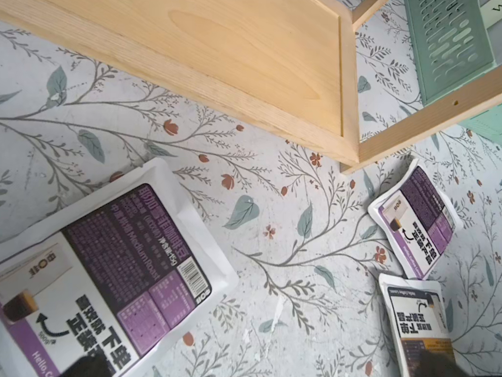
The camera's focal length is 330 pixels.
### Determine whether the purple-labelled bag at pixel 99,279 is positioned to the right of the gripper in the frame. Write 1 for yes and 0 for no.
0

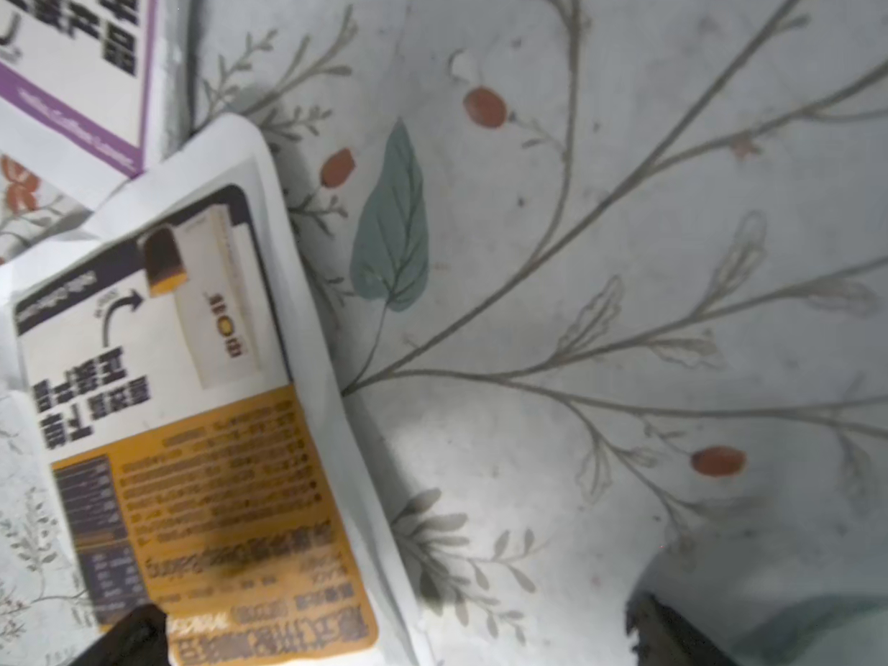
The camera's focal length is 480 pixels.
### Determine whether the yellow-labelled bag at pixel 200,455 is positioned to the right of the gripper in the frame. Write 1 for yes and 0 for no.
0

